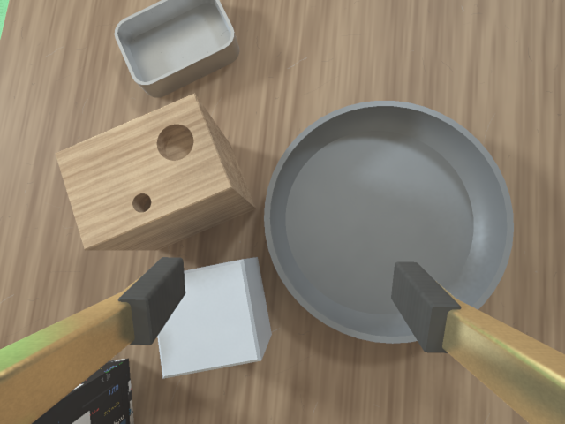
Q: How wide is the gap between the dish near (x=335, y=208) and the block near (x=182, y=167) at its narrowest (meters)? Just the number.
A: 0.008
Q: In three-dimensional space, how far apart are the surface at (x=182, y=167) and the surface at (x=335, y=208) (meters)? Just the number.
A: 0.094
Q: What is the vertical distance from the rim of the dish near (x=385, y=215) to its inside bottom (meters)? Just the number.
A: 0.017
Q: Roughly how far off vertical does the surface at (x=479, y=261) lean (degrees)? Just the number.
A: 33
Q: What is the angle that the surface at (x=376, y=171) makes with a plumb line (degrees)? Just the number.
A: 90
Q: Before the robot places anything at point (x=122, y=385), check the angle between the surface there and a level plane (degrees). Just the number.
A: 90
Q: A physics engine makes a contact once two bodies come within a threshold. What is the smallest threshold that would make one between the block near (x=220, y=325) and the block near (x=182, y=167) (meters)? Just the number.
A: 0.019
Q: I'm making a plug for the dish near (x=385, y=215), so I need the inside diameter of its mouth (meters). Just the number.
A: 0.126
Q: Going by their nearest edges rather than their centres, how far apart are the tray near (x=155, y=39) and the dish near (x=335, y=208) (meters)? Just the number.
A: 0.075
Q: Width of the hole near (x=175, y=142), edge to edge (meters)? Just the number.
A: 0.017
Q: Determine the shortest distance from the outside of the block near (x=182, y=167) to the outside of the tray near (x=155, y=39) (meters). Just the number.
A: 0.050
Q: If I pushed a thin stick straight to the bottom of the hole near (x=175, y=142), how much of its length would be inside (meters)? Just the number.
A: 0.009
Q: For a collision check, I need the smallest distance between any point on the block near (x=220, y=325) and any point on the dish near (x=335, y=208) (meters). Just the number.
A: 0.010
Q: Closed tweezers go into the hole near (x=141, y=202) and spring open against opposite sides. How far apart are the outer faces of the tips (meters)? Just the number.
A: 0.008
